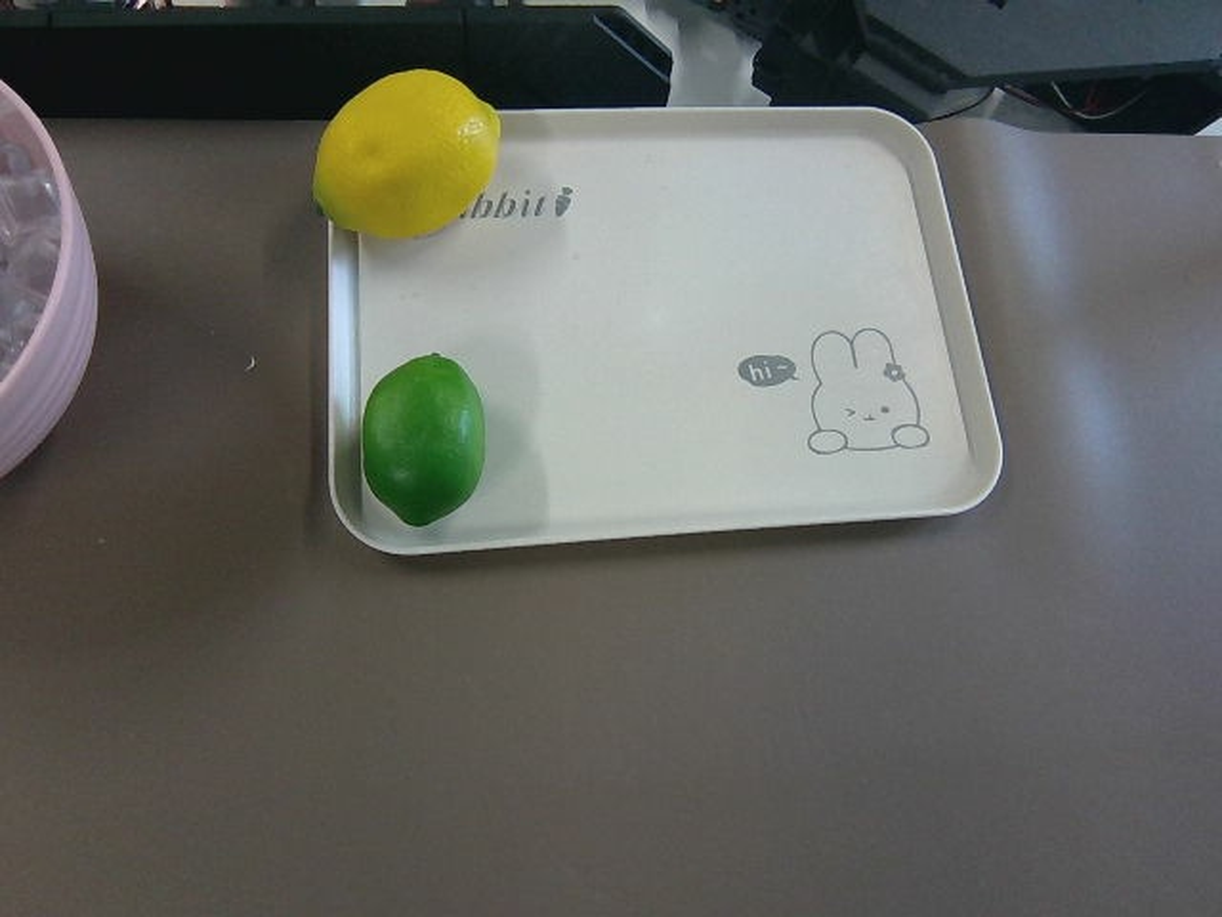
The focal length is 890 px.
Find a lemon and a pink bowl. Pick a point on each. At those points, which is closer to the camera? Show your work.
Lemon: at (405, 161), depth ≈ 38.2 cm
Pink bowl: at (41, 383), depth ≈ 31.1 cm
Comparison: 31.1 < 38.2
Closer: pink bowl
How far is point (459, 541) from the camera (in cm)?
38.6
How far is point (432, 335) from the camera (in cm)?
41.5
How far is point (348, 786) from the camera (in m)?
0.355
